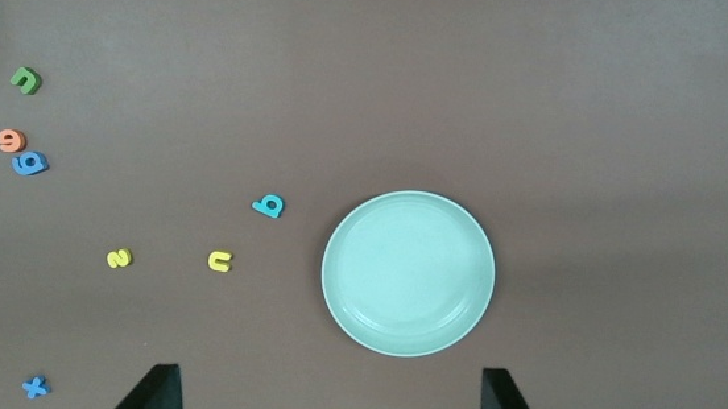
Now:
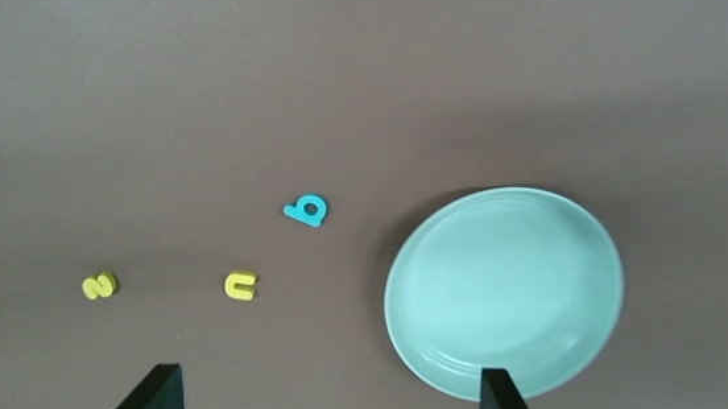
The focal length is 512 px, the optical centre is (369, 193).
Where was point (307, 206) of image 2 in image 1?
[269, 202]
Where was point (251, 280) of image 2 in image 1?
[227, 256]
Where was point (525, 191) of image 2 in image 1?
[424, 195]
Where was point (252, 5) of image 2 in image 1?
[236, 65]
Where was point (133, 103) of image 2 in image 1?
[153, 128]
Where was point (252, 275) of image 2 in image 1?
[228, 252]
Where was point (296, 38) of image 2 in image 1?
[264, 87]
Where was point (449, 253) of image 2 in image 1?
[370, 240]
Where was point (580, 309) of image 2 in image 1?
[468, 285]
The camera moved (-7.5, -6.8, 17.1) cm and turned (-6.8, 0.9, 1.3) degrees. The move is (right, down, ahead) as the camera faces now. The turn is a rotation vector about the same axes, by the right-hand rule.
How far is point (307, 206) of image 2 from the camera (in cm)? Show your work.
In image 1: (269, 202)
Lens distortion: small
Without the rotation = (269, 202) rotated by (6.8, -0.9, -1.3) degrees = (260, 143)
Disparity in y = 143 - 206 = -63 px
Pixels from centre = 143 - 193 = -50 px
Depth = (focal length × move down - pixels from centre × move ahead) / disparity = (512 × (-6.8) - (-50) × 17.1) / (-63) = (-3481.6 - (-855)) / (-63) = -2626.6 / (-63) = 41.7 cm
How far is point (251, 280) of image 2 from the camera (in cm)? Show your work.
In image 1: (227, 256)
Lens distortion: small
Without the rotation = (227, 256) rotated by (6.8, -0.9, -1.3) degrees = (220, 198)
Disparity in y = 198 - 280 = -82 px
Pixels from centre = 198 - 193 = 5 px
Depth = (focal length × move down - pixels from centre × move ahead) / disparity = (512 × (-6.8) - 5 × 17.1) / (-82) = (-3481.6 - 85.5) / (-82) = -3567.1 / (-82) = 43.5 cm
